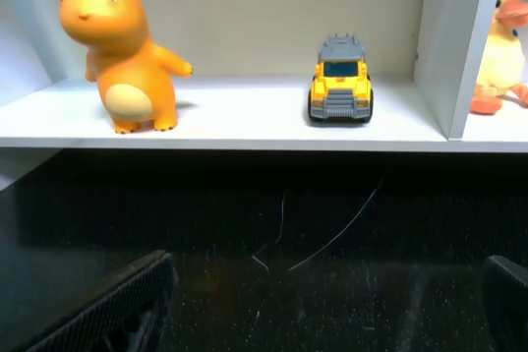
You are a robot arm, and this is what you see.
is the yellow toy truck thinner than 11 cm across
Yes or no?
yes
